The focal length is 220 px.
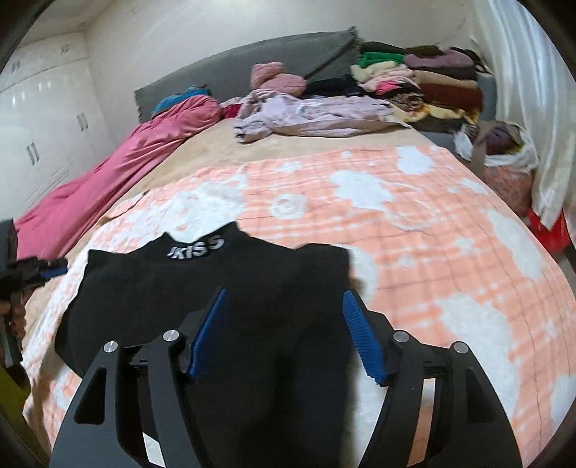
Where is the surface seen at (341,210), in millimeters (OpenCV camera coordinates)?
(80, -39, 314)

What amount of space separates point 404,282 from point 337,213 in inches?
5.61

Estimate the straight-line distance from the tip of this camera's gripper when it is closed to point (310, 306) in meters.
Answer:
0.062

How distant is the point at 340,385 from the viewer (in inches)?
5.14

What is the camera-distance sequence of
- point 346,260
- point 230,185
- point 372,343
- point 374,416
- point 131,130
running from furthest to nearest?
point 131,130, point 230,185, point 346,260, point 374,416, point 372,343

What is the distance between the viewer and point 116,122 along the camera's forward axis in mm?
1819

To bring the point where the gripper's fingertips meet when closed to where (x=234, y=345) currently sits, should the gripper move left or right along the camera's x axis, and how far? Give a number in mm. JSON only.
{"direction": "left", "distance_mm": 44}

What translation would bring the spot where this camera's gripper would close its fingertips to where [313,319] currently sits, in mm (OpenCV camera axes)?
(22, 33, 45)

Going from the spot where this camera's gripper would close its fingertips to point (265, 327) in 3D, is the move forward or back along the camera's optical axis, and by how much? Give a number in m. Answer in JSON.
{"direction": "forward", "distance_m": 0.047}

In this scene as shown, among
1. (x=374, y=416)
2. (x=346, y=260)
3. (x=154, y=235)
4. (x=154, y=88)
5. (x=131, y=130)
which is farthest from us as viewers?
(x=131, y=130)

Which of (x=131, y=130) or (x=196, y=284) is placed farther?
(x=131, y=130)

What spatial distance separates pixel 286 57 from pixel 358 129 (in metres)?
1.399

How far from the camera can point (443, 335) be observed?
0.145m

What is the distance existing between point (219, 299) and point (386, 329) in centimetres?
7.9

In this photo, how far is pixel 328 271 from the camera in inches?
8.19

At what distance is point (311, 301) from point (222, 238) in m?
0.156

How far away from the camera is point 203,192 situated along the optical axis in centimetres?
44.7

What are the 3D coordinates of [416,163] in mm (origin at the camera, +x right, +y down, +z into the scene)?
(275, -155, 388)

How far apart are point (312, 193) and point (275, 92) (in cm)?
75.7

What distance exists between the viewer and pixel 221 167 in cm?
56.5

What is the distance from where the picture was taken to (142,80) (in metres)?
1.541

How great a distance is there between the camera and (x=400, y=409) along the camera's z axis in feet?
0.129

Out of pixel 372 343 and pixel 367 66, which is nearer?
pixel 372 343

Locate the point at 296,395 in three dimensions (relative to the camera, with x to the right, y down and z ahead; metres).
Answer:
(0.007, 0.114, 0.129)

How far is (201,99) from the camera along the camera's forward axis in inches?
50.14

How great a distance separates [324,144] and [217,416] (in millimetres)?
608

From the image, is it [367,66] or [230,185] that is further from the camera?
[367,66]
